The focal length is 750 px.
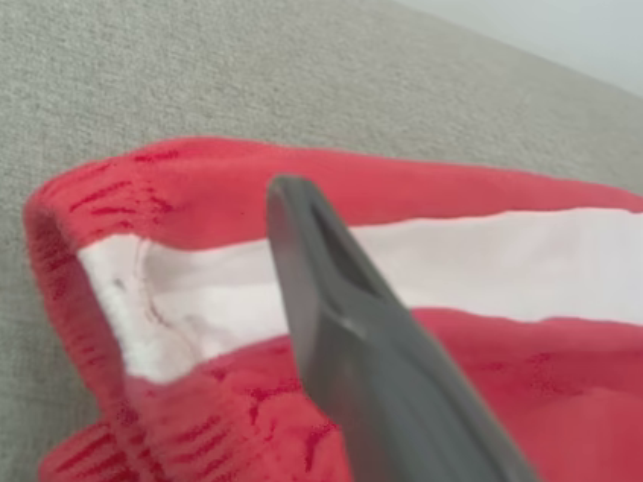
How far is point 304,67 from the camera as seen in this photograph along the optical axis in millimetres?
265

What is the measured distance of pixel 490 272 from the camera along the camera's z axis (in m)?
0.227

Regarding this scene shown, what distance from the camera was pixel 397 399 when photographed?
80 mm

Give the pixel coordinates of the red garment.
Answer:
(640, 450)

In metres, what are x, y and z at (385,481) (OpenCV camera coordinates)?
(0.006, 0.023, 0.078)

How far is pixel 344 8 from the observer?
0.321m

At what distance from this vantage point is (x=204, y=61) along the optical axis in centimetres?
22.9

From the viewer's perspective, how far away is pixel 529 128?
35.8 cm

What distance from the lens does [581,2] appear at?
0.603 m

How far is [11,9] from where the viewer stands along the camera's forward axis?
188 mm
